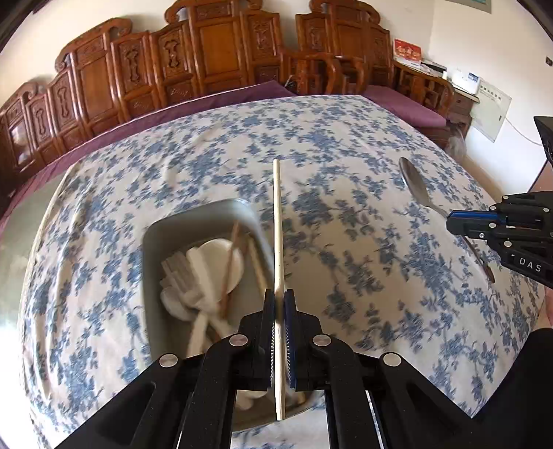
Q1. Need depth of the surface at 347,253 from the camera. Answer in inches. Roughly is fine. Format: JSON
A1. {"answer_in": 10}

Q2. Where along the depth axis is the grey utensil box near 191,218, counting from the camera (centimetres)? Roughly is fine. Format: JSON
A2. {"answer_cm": 23}

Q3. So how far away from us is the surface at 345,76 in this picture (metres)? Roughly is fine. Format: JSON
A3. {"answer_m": 0.79}

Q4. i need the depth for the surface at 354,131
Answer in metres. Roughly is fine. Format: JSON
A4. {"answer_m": 0.46}

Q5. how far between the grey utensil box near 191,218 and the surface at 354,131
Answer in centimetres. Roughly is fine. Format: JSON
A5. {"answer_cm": 41}

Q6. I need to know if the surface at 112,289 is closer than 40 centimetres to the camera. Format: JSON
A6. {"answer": true}

